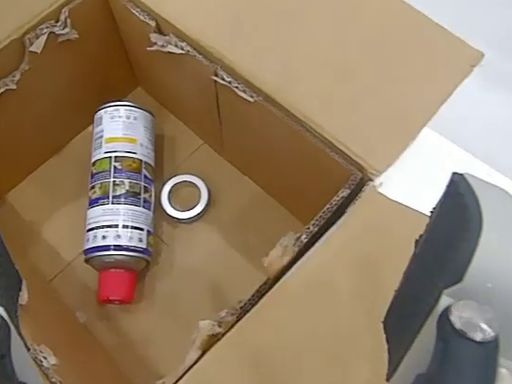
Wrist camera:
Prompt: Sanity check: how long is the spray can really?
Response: The longest measurement of the spray can is around 19.0 cm.

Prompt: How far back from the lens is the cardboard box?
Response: The estimated depth of the cardboard box from the camera is 38.4 cm.

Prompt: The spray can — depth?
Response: From the lens, the spray can is about 42.0 cm away.

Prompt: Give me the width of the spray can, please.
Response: The width of the spray can is 6.2 cm.

